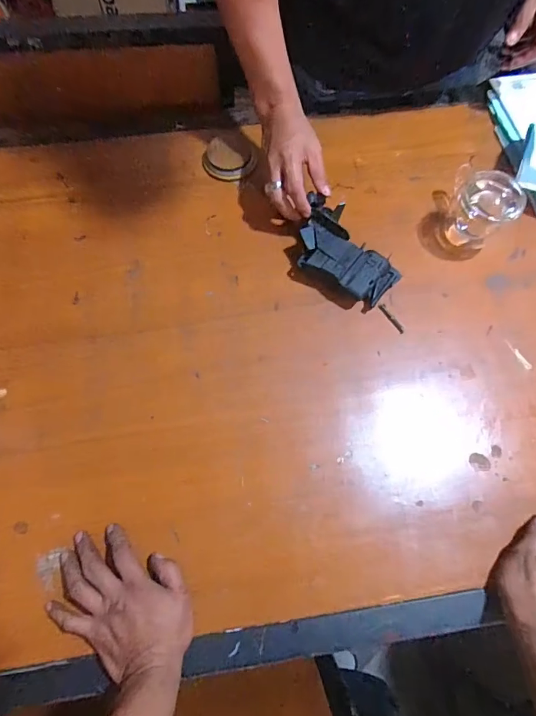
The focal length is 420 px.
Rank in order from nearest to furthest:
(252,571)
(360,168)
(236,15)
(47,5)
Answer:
1. (252,571)
2. (236,15)
3. (360,168)
4. (47,5)

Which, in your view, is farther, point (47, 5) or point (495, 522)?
point (47, 5)

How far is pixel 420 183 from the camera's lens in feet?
2.283

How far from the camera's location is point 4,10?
5.673ft

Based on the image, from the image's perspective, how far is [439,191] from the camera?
0.683 meters

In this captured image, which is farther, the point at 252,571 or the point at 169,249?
the point at 169,249

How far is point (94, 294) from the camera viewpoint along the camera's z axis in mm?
604

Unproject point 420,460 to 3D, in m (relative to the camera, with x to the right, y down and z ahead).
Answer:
(0.194, 0.130, 0.538)

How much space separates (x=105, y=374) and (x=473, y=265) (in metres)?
0.560

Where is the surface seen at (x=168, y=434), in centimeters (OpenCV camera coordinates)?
(-12.6, 9.7, 54.1)

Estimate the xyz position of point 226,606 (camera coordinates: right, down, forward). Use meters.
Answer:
(-0.047, 0.278, 0.476)

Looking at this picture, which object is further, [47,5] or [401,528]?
[47,5]

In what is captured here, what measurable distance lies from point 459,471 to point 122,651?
0.431 m

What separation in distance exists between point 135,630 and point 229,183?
0.606 meters

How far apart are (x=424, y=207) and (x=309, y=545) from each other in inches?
20.87

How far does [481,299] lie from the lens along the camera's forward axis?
626 millimetres

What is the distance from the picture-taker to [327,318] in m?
0.596

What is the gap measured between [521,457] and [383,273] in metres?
0.298

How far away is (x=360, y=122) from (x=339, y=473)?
60.6 cm

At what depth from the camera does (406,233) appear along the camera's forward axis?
65.9 cm

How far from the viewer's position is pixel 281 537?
0.501 meters

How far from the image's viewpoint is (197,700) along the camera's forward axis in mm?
511

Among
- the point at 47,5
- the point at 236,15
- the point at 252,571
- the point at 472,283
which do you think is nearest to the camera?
the point at 252,571
